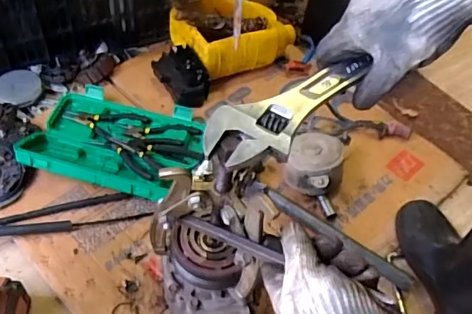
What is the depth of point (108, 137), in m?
0.816
